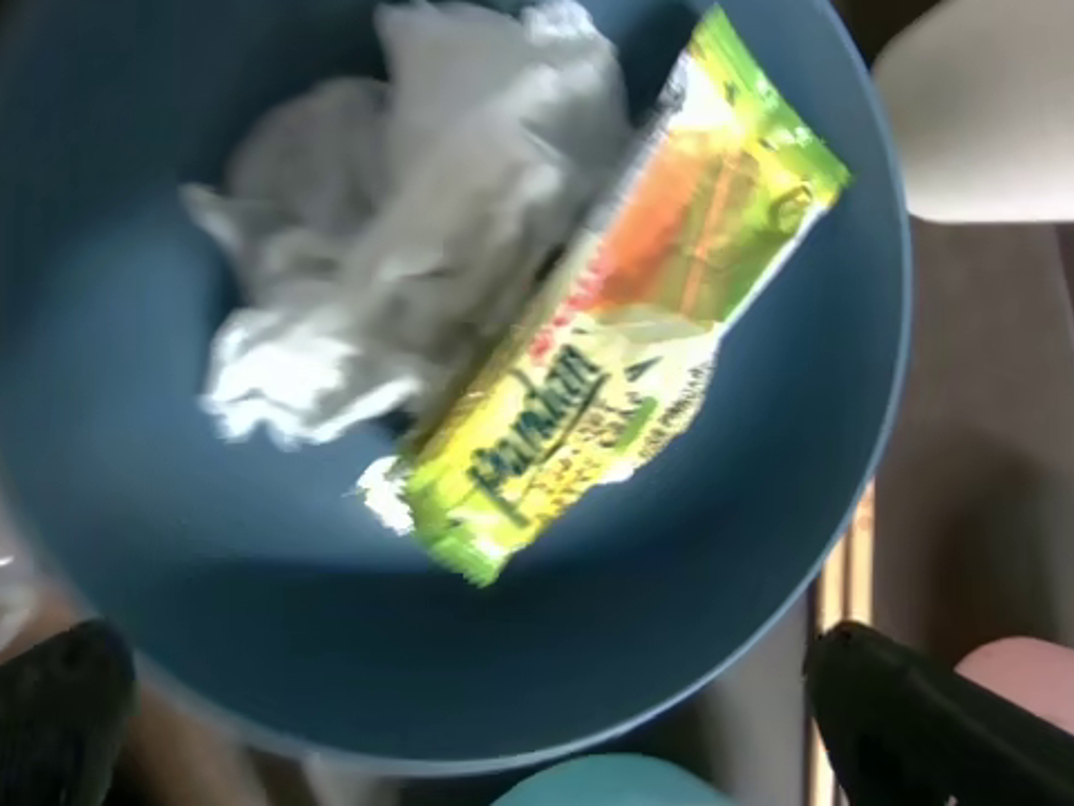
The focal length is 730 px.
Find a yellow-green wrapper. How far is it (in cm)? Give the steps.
Position in the image: (618, 383)
Edge pixels: (442, 563), (784, 103)
Size in the image = √((784 - 442)² + (563 - 103)²) = 573 px
Physical size ≈ 13.2 cm
Depth = focal length · physical size / size in the image = 730 · 13.2 / 573 = 16.8 cm
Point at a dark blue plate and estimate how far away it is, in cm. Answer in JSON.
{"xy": [195, 605], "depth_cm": 16.2}
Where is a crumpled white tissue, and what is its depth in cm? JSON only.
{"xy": [397, 247], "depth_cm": 15.7}
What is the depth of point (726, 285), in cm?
17.0
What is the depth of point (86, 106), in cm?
14.8
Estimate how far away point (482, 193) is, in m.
0.153
